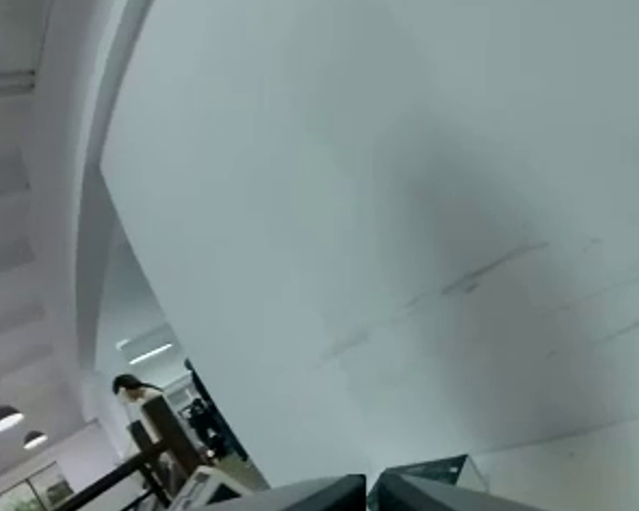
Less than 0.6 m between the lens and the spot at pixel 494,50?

Yes.

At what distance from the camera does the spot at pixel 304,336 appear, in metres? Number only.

0.673

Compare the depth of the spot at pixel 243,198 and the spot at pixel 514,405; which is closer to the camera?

spot at pixel 514,405

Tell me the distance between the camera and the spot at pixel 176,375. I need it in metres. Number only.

4.372

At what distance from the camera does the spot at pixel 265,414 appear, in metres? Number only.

0.861

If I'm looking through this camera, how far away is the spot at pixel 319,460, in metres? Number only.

0.761

